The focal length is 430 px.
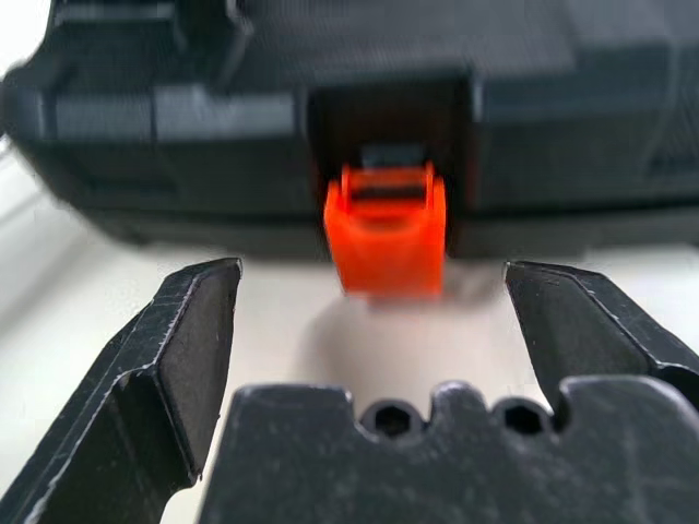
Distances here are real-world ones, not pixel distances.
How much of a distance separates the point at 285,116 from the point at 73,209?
82 mm

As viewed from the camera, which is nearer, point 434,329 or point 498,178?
point 498,178

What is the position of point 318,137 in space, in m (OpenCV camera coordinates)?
(-0.006, -0.027, 0.099)

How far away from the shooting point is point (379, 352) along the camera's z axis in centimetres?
12.0

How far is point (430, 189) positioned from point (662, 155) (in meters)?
0.05

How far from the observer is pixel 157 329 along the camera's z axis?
0.215 ft

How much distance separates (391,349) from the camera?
0.395ft

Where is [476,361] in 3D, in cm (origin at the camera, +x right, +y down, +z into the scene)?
(3.5, 2.8, 11.5)

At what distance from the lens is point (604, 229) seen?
111 mm

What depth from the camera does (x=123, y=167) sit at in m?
0.11

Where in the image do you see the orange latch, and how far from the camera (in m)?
(384,230), 0.095 m

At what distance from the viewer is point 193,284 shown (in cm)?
7.7

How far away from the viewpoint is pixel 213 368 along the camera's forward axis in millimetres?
79

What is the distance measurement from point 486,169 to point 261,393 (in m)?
0.07

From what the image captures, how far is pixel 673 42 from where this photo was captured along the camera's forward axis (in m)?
0.08

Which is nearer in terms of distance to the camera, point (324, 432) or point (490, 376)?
point (324, 432)

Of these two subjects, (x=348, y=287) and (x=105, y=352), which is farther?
(x=348, y=287)

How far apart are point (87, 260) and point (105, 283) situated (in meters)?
0.02
